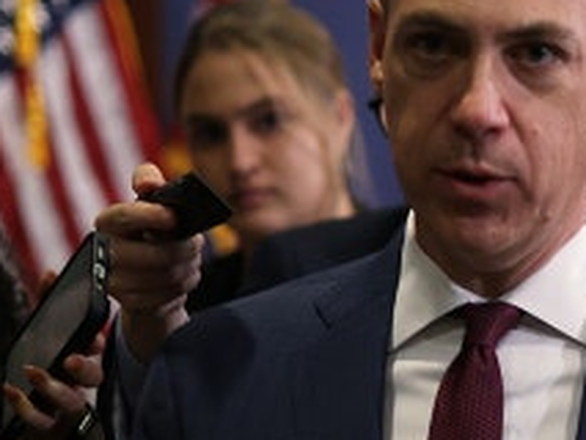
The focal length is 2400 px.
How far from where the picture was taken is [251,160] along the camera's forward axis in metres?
4.33

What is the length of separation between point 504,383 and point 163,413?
0.33m

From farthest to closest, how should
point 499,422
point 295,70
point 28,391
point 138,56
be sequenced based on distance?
point 138,56
point 295,70
point 28,391
point 499,422

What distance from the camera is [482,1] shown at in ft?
7.66

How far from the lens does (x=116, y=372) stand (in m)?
2.81

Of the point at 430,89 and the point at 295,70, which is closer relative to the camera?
the point at 430,89

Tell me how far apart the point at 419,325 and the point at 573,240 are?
18cm

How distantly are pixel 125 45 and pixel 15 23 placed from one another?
344mm

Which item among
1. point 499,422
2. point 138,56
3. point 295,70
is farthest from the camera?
point 138,56

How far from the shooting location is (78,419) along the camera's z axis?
2.75m

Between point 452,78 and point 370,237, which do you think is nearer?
point 452,78

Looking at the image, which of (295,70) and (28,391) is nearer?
(28,391)

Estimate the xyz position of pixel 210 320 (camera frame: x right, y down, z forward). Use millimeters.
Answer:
(-81, 99, 2373)

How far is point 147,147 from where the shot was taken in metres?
5.77

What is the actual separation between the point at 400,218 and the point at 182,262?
54 cm

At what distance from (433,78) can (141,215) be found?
381 millimetres

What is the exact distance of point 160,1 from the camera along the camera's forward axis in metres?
6.50

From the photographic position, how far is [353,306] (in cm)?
236

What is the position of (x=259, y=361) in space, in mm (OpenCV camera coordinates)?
(-32, 138, 2344)

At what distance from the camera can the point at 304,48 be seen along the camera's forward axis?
14.6 feet

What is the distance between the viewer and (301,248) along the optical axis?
309 cm

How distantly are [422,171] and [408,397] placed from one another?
0.22m

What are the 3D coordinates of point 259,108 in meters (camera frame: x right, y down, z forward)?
(-0.06, -0.20, 4.39)
